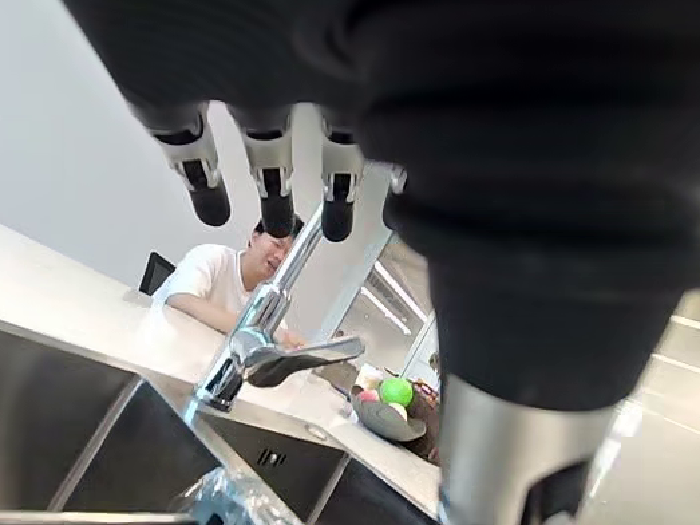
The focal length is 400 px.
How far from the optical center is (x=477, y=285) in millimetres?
64

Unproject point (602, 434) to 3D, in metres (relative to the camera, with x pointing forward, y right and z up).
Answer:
(0.071, 0.043, -0.030)

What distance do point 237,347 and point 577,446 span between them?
0.369 m

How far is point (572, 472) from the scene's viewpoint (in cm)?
7.3

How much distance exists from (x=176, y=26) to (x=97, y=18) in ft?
0.055

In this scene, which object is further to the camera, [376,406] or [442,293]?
[376,406]

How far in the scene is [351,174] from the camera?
7.24 inches

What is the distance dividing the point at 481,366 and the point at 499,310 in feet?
0.038

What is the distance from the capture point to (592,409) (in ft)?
0.225

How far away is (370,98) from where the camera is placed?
0.202 feet

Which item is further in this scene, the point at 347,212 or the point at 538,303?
the point at 347,212

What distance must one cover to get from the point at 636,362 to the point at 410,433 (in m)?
0.874

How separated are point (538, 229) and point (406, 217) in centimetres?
2.0

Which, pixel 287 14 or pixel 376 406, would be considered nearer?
pixel 287 14

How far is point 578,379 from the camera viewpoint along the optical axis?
0.216 feet

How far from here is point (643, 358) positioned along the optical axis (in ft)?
0.218

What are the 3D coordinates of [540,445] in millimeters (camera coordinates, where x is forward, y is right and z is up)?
(71, 33, -32)

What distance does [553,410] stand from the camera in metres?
0.068

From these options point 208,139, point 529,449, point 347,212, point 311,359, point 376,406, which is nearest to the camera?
point 529,449

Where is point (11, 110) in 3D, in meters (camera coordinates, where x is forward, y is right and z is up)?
(1.176, -1.001, 0.449)

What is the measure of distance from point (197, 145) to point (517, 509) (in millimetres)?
130

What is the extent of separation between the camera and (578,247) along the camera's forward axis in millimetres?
57

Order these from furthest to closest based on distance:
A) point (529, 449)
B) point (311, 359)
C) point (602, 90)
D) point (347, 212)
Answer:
point (311, 359) > point (347, 212) > point (529, 449) > point (602, 90)
